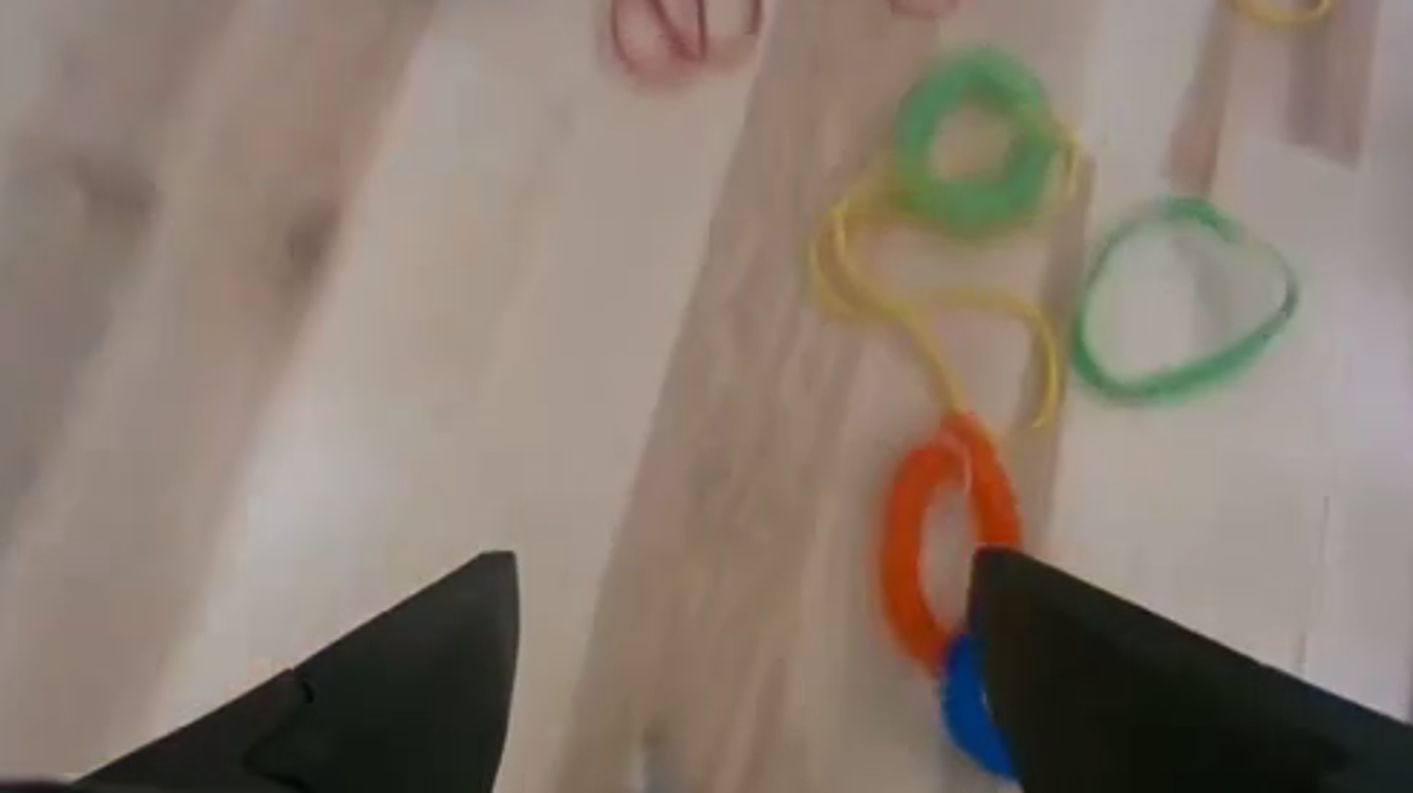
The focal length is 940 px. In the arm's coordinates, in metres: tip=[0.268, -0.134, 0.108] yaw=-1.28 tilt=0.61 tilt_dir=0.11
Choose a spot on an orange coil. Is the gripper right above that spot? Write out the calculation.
Orange coil: pixel (955, 457)
Where the gripper would land: (653, 627)
Error right in the image ≈ 0.076 m
Error up in the image ≈ 0.042 m
Image right, in the arm's axes = (cos(yaw), sin(yaw)) = (cos(-1.28), sin(-1.28)) = (0.287, -0.958)
Image up, in the arm's axes = (-sin(yaw), cos(yaw)) = (0.958, 0.287)
Move = error right × image right + error up × image up = 0.076 × (0.287, -0.958) + 0.042 × (0.958, 0.287) = (0.062, -0.061) m
Target = tip + move = (0.268, -0.134) + (0.062, -0.061) = (0.330, -0.195) m
Distance to move = √(0.062² + (-0.061)²) = 0.087 m
Lined up (within 0.02 m)? 0.087 ≥ 0.02, so no
